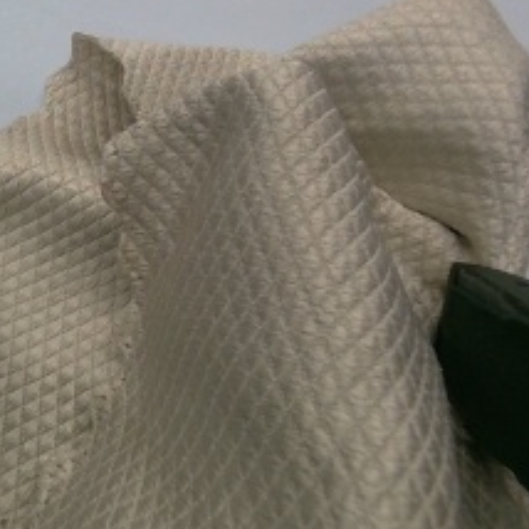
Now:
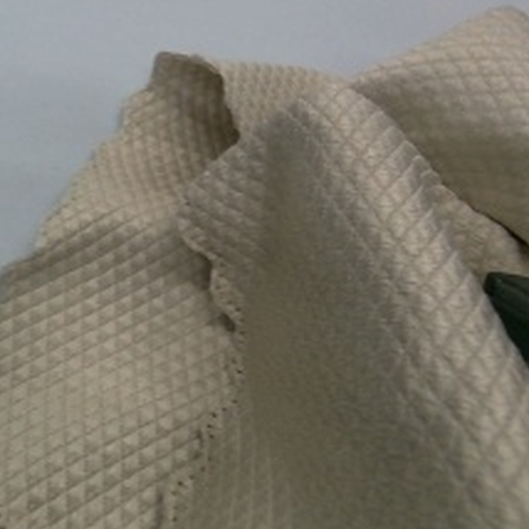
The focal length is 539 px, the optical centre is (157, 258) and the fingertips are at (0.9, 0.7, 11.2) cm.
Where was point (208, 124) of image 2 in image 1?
[118, 108]
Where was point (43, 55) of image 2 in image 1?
out of view
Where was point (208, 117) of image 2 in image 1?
[118, 100]
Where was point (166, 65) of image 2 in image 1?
[85, 45]
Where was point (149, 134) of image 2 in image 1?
[69, 113]
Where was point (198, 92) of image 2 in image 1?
[107, 76]
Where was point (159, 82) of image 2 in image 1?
[80, 61]
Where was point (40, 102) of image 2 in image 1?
out of view
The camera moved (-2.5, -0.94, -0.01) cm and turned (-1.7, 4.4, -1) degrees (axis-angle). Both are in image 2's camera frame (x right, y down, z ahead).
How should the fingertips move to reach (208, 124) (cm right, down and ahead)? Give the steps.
Same point in image 1: (118, 108)
Lens distortion: small
Corrected for the turn = (118, 108) rotated by (1.7, -4.4, 1) degrees = (78, 88)
Parallax in x = 78 - 208 = -130 px
Pixels from centre = 78 - 157 = -79 px
Depth = (focal length · move right - pixels from centre · move ahead) / parallax = (539 · (-2.5) - (-79) · (-0.01)) / (-130) = (-1347.5 - 0.79) / (-130) = -1348.29 / (-130) = 10.4 cm
Right of the camera = (x - centre x) · depth / focal length = (208 - 157) · 10.4 / 539 = 1.0 cm
Down from the camera = (y - centre y) · depth / focal length = (124 - 258) · 10.4 / 539 = -2.6 cm
Offset = (right, down, depth) - fingertips = (1.0, -2.6, 10.4) - (0.9, 0.7, 11.2) = (0.1, -3.3, -0.8) cm
Between the fingers? no
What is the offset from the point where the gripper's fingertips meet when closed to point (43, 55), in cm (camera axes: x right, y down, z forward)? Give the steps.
Same point in image 1: out of view, so can't triangulate
Estimated depth ≈ 13.7 cm
Right of the camera = (x - centre x) · depth / focal length = (43 - 157) · 13.7 / 539 = -2.9 cm
Down from the camera = (y - centre y) · depth / focal length = (55 - 258) · 13.7 / 539 = -5.2 cm
Offset = (right, down, depth) - fingertips = (-2.9, -5.2, 13.7) - (0.9, 0.7, 11.2) = (-3.8, -5.9, 2.5) cm
Between the fingers? no
